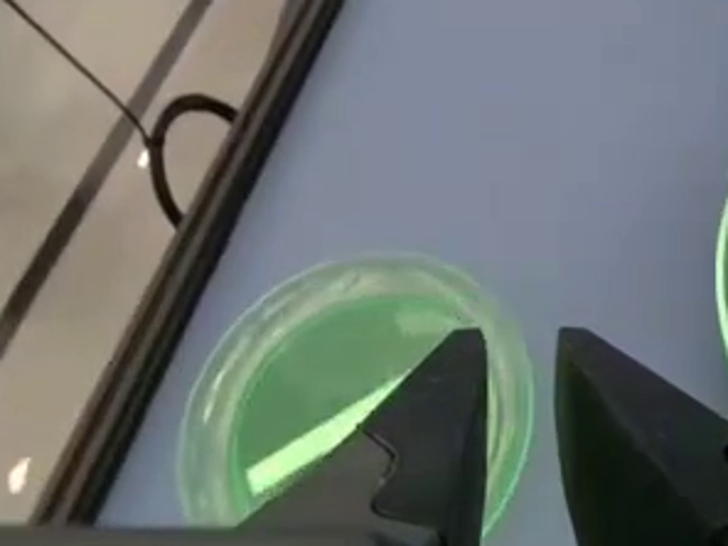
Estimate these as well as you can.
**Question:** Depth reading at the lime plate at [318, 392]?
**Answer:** Estimated at 37 centimeters.

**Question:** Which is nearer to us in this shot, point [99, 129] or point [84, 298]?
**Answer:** Point [84, 298].

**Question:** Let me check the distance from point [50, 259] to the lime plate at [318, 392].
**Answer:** Close to 162 centimeters.

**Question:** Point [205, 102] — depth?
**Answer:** It's about 171 centimeters away.

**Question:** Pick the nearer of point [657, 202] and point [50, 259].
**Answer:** Point [657, 202].

